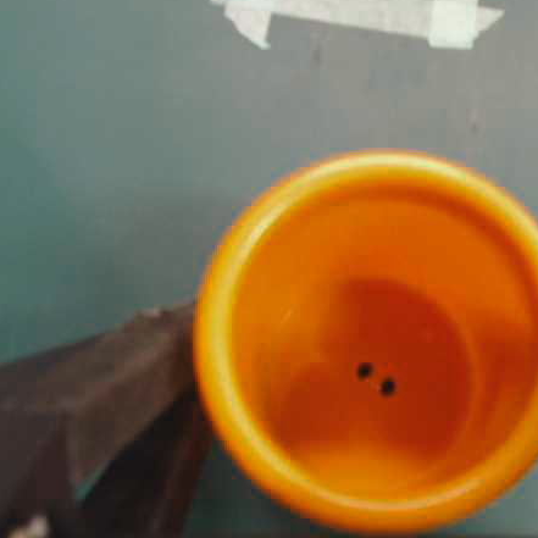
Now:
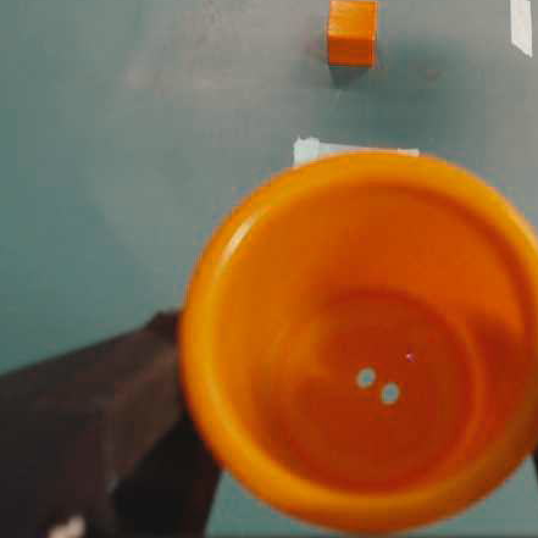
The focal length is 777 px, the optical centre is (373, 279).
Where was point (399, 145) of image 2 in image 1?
out of view
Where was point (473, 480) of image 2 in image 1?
moved
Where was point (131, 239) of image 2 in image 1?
out of view
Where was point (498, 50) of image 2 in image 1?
out of view
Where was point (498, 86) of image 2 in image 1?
out of view
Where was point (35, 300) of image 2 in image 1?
out of view
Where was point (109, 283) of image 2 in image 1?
out of view
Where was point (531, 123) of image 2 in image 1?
out of view
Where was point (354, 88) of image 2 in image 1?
out of view
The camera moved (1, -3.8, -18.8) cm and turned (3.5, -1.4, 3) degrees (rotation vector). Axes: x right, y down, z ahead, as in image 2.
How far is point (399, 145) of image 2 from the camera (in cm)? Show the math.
Same point in image 1: out of view, so can't triangulate
Depth ≈ 41.7 cm
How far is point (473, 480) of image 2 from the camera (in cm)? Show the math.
Same point in image 1: it moved, so can't triangulate
Depth ≈ 11.0 cm
